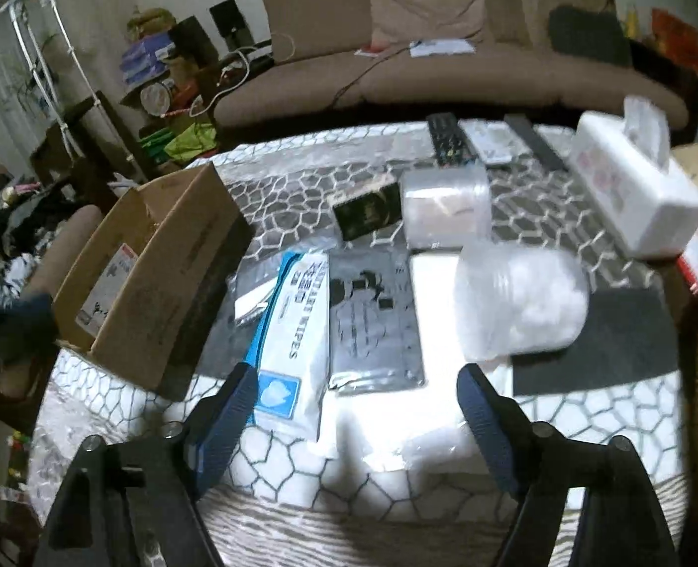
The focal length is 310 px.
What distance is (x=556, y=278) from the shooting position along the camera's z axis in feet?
0.541

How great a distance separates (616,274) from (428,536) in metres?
0.283

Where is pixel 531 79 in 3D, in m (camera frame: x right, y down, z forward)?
(0.527, -0.598, 0.631)

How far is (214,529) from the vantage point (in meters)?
0.172

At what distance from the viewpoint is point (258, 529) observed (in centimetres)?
16.9

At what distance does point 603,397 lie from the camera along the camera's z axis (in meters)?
0.164

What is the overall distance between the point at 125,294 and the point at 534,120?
1028 millimetres

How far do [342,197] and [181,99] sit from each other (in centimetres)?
149.6

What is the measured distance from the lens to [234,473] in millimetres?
202

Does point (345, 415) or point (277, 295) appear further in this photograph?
point (277, 295)

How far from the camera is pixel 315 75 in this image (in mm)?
907

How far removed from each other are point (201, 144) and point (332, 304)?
1.349m

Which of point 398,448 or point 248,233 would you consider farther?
point 248,233

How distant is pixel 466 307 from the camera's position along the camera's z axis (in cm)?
20.2

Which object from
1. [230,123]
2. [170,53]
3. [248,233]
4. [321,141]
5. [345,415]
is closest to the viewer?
[345,415]

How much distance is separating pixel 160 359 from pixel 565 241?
41.3 centimetres

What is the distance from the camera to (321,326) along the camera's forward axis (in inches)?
9.42

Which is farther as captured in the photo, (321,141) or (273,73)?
(273,73)

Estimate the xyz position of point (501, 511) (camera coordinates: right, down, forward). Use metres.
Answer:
(0.100, 0.151, 0.143)

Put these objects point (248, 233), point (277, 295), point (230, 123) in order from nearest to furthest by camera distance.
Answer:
point (277, 295) < point (248, 233) < point (230, 123)

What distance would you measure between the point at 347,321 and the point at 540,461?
0.179 meters

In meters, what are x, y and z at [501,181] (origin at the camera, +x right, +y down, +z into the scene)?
(0.187, -0.127, 0.332)

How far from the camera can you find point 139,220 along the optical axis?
1.145 ft
